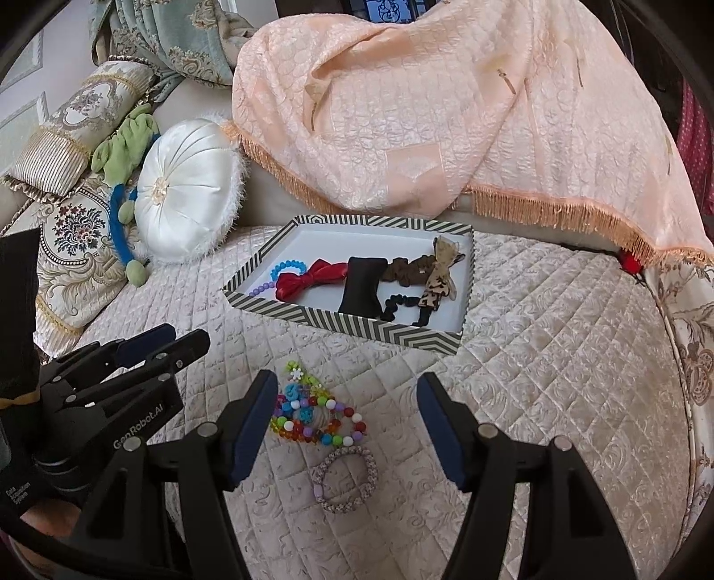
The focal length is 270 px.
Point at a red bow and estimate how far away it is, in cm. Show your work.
Pixel: (323, 272)
Edge pixels: (275, 290), (346, 263)
Apparent span = √((346 − 275)² + (290 − 263)²) = 76 px
Real span ≈ 10.5 cm
Depth = focal length × real span ÷ apparent span = 270 × 10.5 ÷ 76 = 37.3 cm
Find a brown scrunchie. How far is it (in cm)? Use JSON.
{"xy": [407, 272], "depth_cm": 35.3}
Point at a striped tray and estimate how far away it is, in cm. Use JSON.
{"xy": [427, 339], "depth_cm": 26.6}
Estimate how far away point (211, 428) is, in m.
0.074
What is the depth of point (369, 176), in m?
0.442
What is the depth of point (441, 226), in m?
0.407
